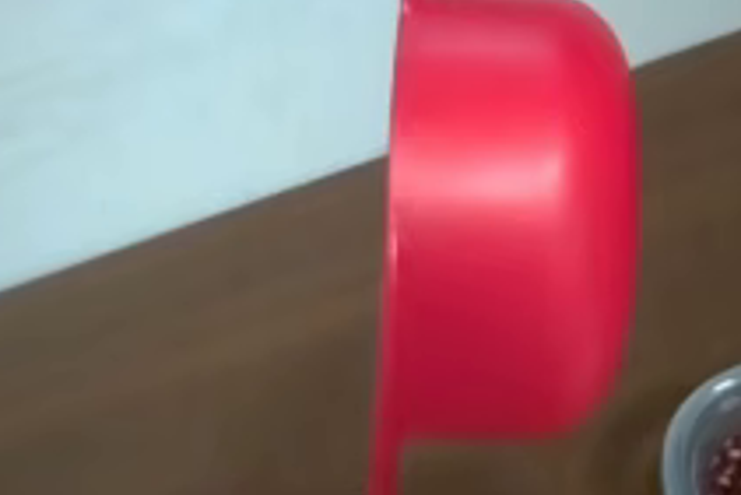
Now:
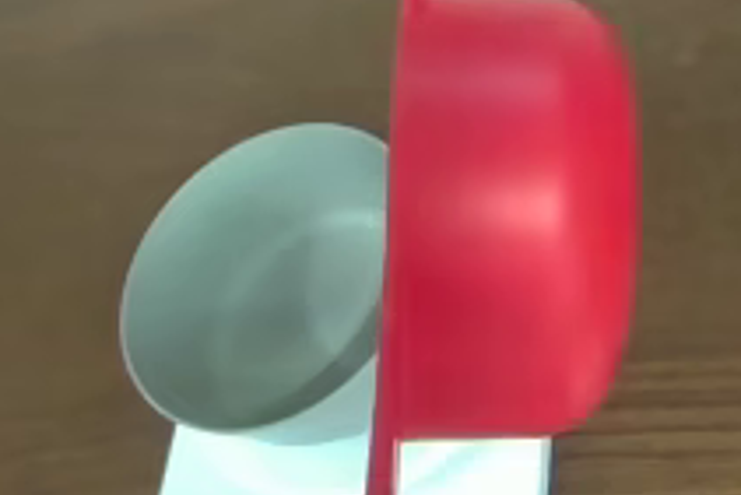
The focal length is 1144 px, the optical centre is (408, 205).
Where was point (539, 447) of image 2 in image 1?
out of view
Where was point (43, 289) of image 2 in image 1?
out of view
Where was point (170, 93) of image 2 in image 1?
out of view
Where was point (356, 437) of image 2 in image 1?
out of view
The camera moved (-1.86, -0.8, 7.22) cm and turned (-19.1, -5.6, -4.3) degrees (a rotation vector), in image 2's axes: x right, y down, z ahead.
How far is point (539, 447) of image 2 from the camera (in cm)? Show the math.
Match in image 1: out of view, so can't triangulate
Estimated depth ≈ 39.1 cm
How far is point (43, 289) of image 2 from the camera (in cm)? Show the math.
Match in image 1: out of view, so can't triangulate
Estimated depth ≈ 56.4 cm
